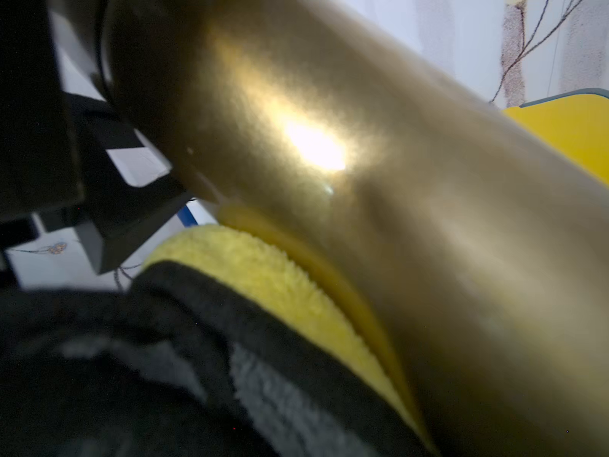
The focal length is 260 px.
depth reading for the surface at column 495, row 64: 43.3 cm
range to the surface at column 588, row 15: 35.6 cm
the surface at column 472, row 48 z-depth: 43.8 cm
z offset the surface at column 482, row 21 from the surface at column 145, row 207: 33.7 cm
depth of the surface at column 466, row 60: 45.0 cm
